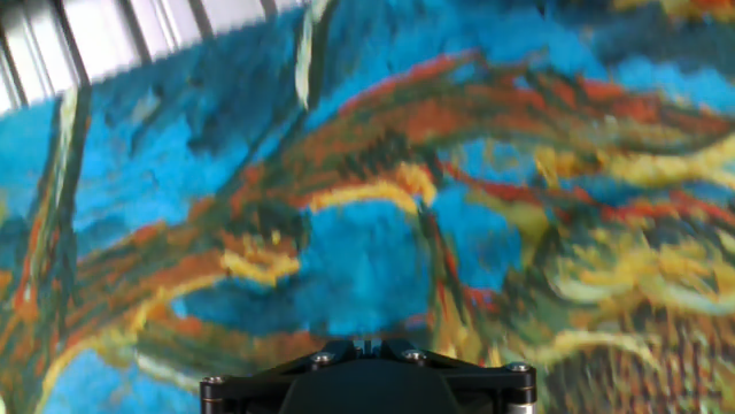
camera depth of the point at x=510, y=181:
29.2 centimeters
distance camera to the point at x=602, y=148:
28.9 centimeters
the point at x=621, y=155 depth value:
28.8 centimeters
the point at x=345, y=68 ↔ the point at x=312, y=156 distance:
5.4 centimeters
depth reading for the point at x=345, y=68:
30.0 centimeters
